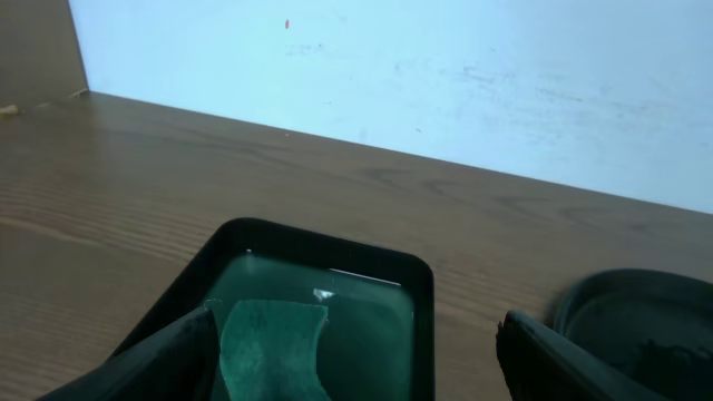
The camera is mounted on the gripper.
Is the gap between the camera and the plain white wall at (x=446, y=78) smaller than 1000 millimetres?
yes
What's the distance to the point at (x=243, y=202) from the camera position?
about 420 millimetres
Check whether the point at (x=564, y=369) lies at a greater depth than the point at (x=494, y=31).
no
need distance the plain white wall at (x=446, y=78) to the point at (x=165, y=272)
about 442 millimetres
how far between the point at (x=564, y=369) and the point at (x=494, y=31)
about 522 millimetres
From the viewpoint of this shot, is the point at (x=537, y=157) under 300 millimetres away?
no
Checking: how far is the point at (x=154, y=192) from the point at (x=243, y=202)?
about 99 millimetres
